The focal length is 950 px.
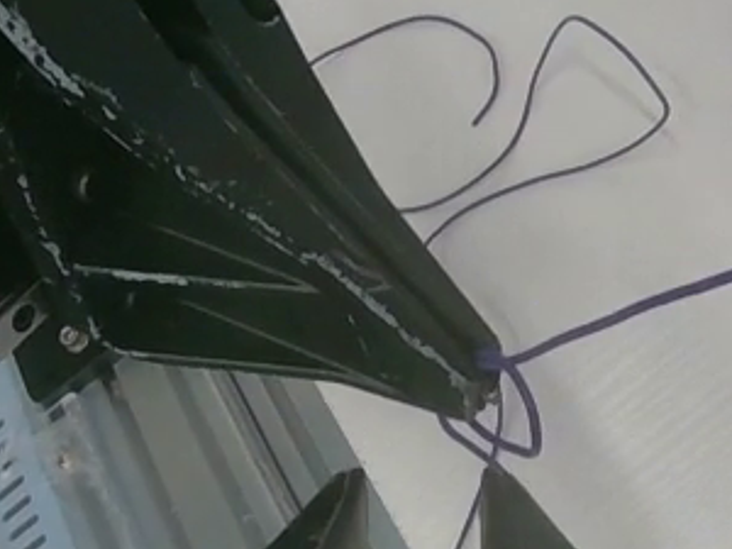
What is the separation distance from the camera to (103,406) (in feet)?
1.407

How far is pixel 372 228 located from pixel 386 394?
0.111ft

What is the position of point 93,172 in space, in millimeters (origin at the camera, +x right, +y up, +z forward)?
(-48, 18, 176)

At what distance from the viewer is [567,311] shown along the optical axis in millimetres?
352

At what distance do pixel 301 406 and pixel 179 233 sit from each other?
0.214 metres

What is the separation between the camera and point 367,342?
0.581 feet

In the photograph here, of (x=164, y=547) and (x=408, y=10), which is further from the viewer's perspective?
(x=408, y=10)

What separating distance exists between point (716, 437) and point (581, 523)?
54 mm

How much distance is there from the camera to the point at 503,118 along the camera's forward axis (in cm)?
40.0

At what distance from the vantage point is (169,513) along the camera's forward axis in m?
0.392

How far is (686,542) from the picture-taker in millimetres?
300

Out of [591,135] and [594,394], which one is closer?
[594,394]

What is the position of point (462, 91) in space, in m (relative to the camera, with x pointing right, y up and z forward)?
(0.041, 0.076, 0.414)

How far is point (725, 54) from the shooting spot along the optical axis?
367 millimetres

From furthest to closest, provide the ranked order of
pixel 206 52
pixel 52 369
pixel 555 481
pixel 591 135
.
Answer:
pixel 52 369 → pixel 591 135 → pixel 555 481 → pixel 206 52

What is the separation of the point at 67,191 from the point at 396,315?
62 millimetres

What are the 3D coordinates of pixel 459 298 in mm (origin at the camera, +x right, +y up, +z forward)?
(17, -5, 176)

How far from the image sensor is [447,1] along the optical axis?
0.438 meters

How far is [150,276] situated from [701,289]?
0.723 feet

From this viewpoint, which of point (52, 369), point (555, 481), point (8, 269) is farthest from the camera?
point (52, 369)

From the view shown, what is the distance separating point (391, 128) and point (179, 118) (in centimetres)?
27.3

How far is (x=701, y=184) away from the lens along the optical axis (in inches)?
13.78

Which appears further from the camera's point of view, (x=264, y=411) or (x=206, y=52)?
(x=264, y=411)
